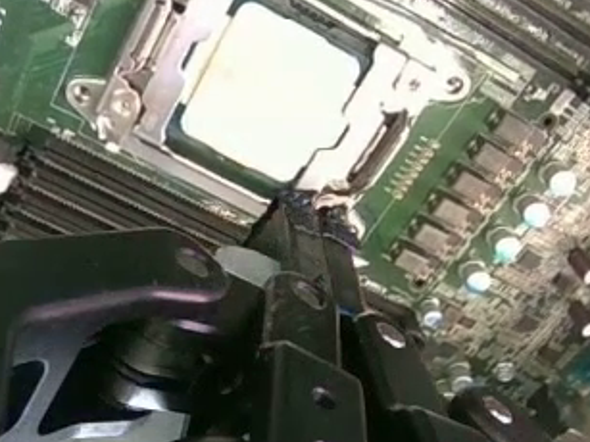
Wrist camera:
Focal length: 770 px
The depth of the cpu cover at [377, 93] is 222 mm.
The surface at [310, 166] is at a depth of 231 mm.
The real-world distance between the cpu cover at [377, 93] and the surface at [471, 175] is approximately 41 mm.
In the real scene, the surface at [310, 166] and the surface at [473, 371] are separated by 107 mm, point to point.
